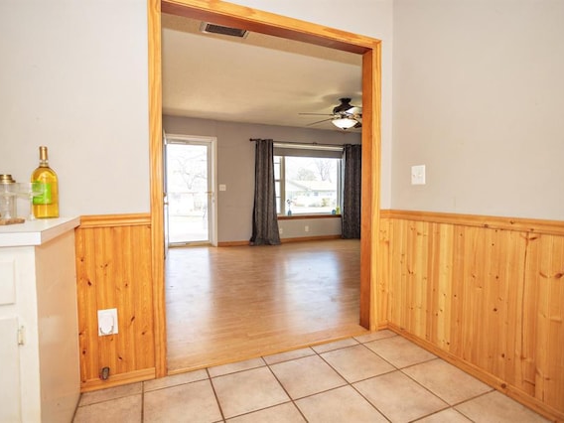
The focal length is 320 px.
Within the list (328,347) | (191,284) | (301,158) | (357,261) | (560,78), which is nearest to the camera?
(560,78)

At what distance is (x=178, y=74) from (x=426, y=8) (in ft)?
9.11

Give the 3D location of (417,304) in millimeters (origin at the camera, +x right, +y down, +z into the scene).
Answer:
(896, 614, 2130)

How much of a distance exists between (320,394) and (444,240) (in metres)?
1.13

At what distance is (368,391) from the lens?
63.8 inches

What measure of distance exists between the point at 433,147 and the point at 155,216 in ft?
5.53

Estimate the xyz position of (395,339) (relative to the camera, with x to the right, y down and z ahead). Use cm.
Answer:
(78, 87, 220)

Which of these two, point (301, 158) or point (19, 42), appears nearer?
point (19, 42)

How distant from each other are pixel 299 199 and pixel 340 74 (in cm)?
370

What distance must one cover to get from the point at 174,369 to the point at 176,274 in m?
2.39

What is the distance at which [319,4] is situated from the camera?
6.71 feet

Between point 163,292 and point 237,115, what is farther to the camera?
point 237,115

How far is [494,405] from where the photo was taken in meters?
1.52

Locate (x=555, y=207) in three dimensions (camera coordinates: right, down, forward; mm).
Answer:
(1186, -19, 1398)

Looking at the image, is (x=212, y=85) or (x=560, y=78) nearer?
(x=560, y=78)

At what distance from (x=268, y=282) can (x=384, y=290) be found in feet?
5.46

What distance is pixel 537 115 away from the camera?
1.45 meters

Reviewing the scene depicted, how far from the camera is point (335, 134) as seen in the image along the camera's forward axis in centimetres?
727

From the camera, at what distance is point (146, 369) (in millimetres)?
1736

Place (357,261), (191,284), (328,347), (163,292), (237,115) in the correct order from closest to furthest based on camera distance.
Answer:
(163,292) < (328,347) < (191,284) < (357,261) < (237,115)

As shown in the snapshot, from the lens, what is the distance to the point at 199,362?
6.25ft

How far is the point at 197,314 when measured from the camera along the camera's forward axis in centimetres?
272

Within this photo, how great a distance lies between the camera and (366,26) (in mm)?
2191
